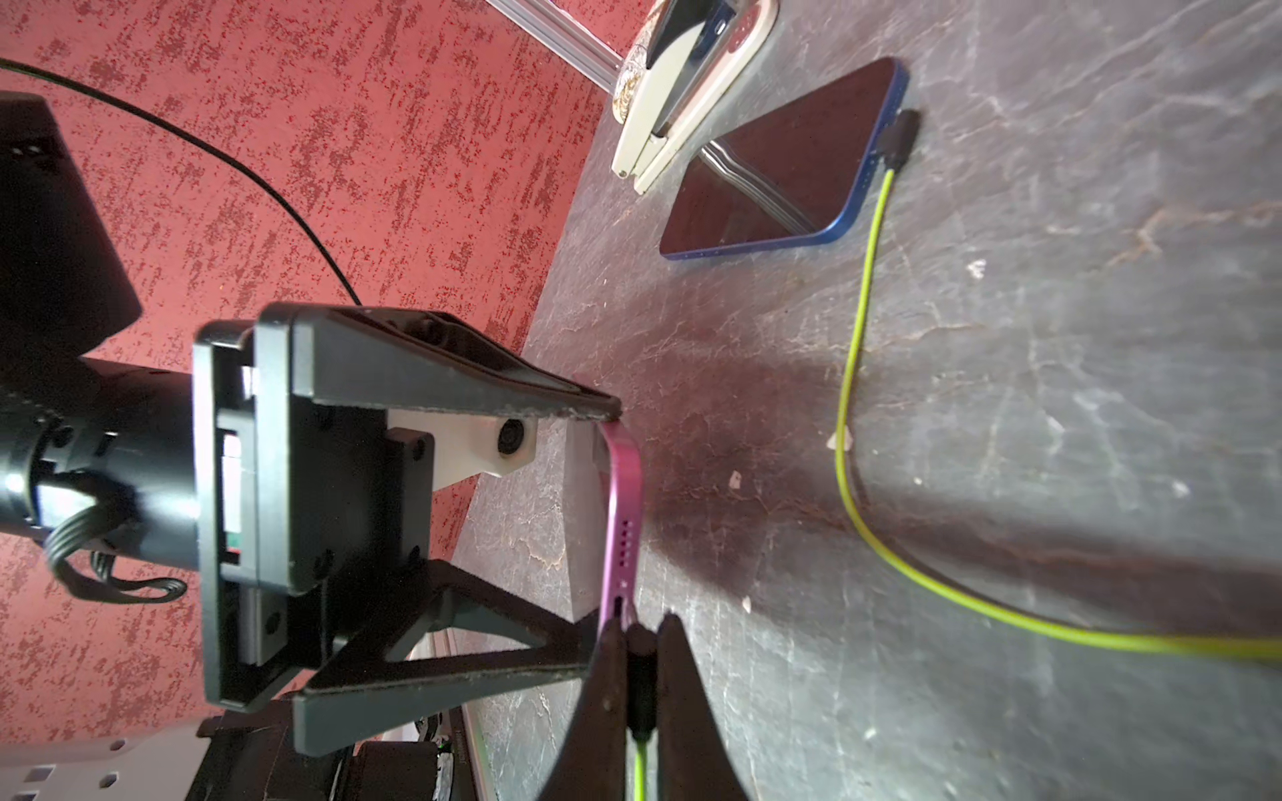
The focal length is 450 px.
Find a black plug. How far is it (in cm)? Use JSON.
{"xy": [897, 137], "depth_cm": 16.1}
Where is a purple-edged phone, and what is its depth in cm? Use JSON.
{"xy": [616, 471], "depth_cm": 10.3}
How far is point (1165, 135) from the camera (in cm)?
10.2
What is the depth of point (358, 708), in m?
0.12
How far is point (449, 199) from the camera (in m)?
0.61
